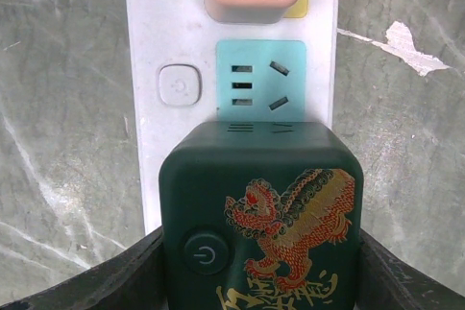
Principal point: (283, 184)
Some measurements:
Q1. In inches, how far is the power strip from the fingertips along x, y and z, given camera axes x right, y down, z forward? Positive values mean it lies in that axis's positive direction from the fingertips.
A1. -1.3, -2.9, 0.1

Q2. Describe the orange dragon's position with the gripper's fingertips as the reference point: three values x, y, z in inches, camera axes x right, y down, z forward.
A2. 0.4, -0.3, -1.4

